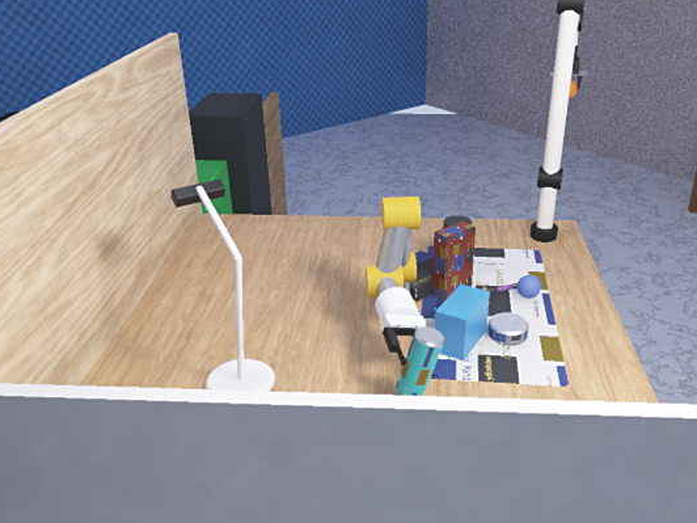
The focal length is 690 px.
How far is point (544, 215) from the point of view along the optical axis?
184.7cm

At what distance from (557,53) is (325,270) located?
30.77 inches

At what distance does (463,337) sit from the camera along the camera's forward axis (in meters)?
1.371

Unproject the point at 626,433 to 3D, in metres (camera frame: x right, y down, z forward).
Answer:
(0.284, 0.175, 0.691)

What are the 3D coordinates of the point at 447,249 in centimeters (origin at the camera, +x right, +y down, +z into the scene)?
(22.2, -2.6, 154.6)

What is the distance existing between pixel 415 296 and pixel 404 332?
31.8 cm

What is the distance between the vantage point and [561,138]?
5.758 ft

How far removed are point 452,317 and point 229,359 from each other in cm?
46.1

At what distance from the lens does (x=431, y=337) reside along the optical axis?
3.873 feet

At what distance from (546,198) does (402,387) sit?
2.734 ft

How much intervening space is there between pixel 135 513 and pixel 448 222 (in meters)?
1.070

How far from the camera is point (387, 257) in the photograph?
138.9 centimetres

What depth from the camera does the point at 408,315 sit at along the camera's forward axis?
1.313m

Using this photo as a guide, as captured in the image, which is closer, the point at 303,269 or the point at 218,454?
the point at 218,454

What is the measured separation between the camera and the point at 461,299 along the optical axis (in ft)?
4.653

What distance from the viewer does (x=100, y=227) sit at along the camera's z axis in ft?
4.749

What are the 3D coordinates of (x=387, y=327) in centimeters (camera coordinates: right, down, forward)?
(7.2, 12.1, 127.9)

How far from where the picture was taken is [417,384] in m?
1.212

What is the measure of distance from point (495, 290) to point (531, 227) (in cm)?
33.6
